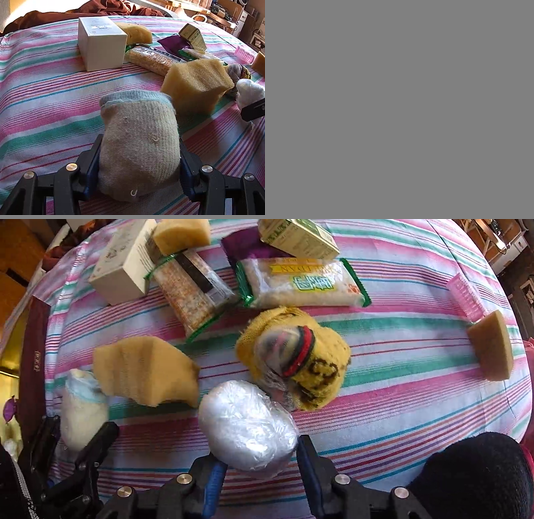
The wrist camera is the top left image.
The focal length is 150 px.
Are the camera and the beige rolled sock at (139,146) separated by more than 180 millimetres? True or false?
false
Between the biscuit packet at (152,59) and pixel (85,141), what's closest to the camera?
pixel (85,141)
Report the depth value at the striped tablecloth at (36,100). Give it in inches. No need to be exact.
around 6 inches
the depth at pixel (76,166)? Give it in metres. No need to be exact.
around 0.08 metres
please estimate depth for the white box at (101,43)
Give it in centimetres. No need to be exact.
around 17 centimetres
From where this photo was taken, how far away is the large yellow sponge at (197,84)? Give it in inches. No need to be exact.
around 5 inches
